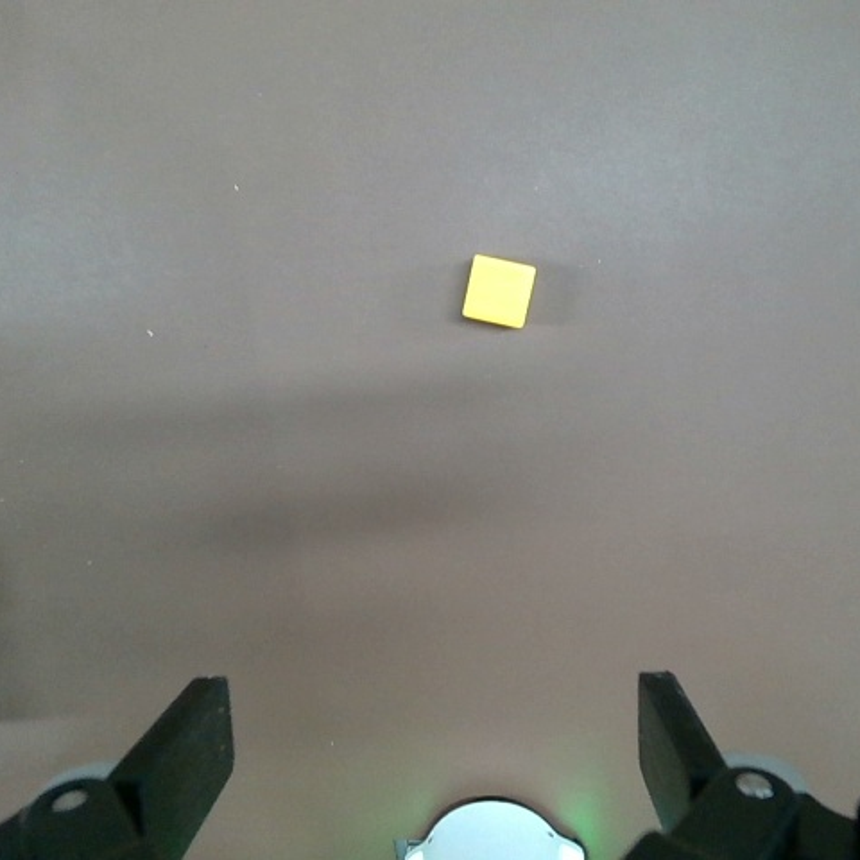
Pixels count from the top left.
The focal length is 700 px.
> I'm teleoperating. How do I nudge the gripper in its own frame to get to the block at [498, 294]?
right 2.9 cm; up 12.4 cm; forward 40.9 cm
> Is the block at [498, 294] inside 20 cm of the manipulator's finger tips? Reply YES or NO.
NO
